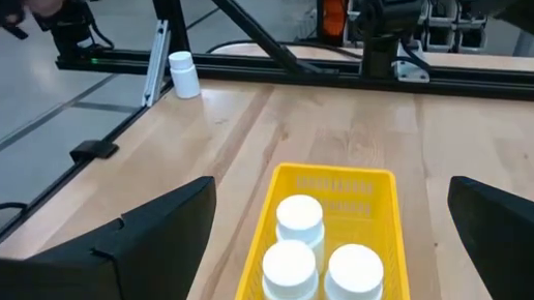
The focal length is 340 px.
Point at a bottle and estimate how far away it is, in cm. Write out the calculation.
Location: (289, 260)
Edges: (263, 278), (318, 278)
Span in pixels = 318 − 263 = 55 px
Actual span ≈ 3.6 cm
Distance = focal length × actual span / span in pixels = 340 × 3.6 / 55 = 22.3 cm
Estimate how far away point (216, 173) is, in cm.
40.7
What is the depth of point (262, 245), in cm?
26.4
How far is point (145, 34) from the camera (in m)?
3.12
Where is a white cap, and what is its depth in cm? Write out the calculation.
Location: (300, 208)
Edges: (276, 218), (322, 218)
Span in pixels = 322 − 276 = 46 px
Actual span ≈ 3.4 cm
Distance = focal length × actual span / span in pixels = 340 × 3.4 / 46 = 25.1 cm
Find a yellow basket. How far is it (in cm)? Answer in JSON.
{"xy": [353, 191], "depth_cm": 32.6}
